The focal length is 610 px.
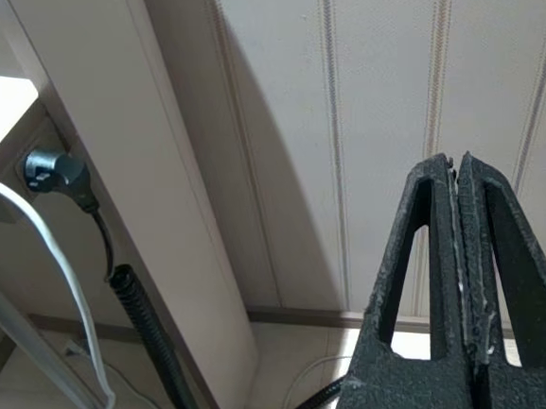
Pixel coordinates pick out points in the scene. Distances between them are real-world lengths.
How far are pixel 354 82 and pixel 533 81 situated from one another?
0.205m

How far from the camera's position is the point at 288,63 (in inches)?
27.77

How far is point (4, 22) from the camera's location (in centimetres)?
46.5

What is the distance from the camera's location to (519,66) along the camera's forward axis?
0.622 meters

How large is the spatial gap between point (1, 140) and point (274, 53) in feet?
1.047

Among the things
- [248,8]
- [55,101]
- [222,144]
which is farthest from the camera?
[222,144]

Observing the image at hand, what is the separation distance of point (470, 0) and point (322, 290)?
0.631 meters

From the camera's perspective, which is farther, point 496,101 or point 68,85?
point 496,101

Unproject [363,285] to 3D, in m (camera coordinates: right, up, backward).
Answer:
(0.159, -0.142, -1.049)

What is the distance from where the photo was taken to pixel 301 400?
109.3 centimetres

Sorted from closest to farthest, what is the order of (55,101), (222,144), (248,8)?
(55,101) < (248,8) < (222,144)

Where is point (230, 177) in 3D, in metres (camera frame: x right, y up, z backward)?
(-0.056, 0.039, -0.897)

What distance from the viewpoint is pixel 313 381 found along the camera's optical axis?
111.4 centimetres

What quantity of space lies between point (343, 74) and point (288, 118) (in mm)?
106

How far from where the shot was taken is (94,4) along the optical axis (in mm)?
549

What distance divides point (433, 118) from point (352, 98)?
101 millimetres

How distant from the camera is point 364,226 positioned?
0.916 metres

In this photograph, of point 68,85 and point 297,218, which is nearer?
point 68,85

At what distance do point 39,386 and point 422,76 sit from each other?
2.991ft

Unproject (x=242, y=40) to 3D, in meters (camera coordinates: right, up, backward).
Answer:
(-0.031, 0.183, -0.694)

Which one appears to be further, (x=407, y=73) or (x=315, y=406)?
(x=315, y=406)

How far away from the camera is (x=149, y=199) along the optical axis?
67.7 cm

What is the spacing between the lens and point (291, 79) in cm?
72.4
